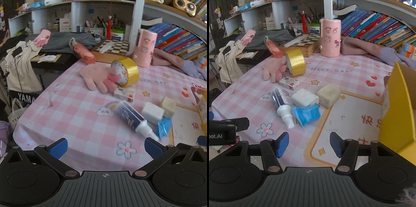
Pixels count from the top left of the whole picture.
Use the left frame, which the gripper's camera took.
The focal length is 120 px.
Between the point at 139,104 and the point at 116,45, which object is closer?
the point at 139,104

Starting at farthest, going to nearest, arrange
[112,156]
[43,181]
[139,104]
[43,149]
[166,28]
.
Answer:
[166,28] → [139,104] → [112,156] → [43,149] → [43,181]

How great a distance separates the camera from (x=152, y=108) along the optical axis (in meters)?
0.26

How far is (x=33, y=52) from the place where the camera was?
0.51m

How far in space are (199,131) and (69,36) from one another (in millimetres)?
699

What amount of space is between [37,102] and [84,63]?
254 mm

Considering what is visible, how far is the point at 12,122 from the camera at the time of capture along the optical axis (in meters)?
0.86

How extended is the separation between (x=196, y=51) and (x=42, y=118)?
2.800 ft

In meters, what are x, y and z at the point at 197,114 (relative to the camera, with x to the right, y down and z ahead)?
(0.305, 0.032, 0.297)

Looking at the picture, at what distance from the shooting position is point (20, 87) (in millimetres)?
559

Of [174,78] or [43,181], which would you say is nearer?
[43,181]

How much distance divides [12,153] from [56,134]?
16.7 cm

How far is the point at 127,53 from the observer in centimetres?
52.8

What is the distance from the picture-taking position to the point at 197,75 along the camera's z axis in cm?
49.5

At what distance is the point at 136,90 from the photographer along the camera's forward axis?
1.160ft

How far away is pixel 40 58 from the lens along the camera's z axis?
47.2cm

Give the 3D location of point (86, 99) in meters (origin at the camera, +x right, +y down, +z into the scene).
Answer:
(-0.045, -0.011, 0.311)

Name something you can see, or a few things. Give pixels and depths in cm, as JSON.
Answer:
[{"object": "pink glove", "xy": [97, 79], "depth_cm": 35.1}, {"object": "pink checked tablecloth", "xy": [74, 114], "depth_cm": 27.0}]
